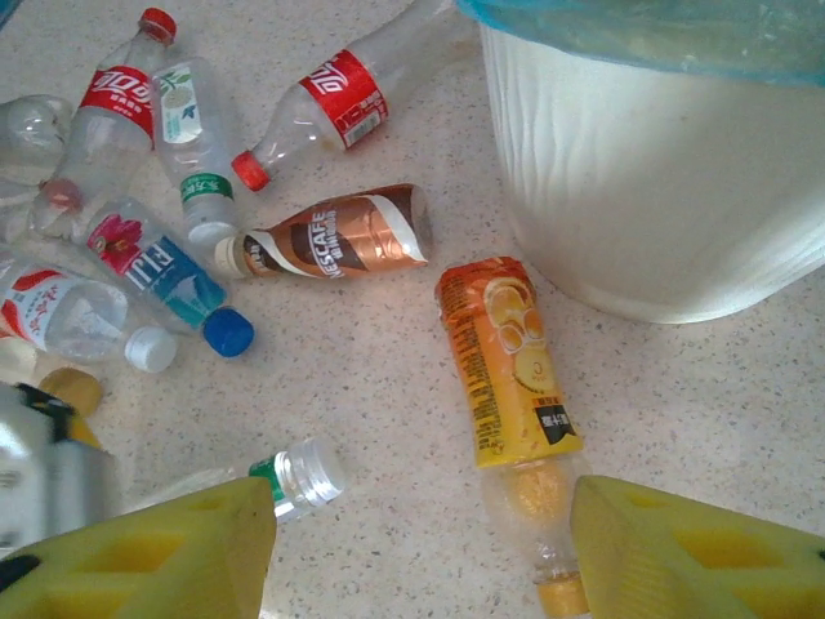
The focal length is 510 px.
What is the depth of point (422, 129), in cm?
42.4
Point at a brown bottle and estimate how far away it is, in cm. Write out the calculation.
Pixel: (342, 231)
Endpoints: (317, 203), (331, 277)
Apparent size = √((331 − 317)² + (277 − 203)²) = 75 px
Physical size ≈ 5.3 cm
Depth = focal length × physical size ÷ apparent size = 510 × 5.3 ÷ 75 = 36.0 cm
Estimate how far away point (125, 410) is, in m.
0.386
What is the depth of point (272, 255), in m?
0.365
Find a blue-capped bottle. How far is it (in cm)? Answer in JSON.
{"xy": [155, 266], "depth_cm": 35.8}
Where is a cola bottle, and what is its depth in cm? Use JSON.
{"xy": [316, 110], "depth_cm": 38.0}
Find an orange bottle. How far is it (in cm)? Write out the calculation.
Pixel: (505, 360)
Endpoints: (474, 452), (574, 427)
Apparent size = √((574 − 474)² + (452 − 427)²) = 103 px
Physical size ≈ 5.7 cm
Depth = focal length × physical size ÷ apparent size = 510 × 5.7 ÷ 103 = 28.2 cm
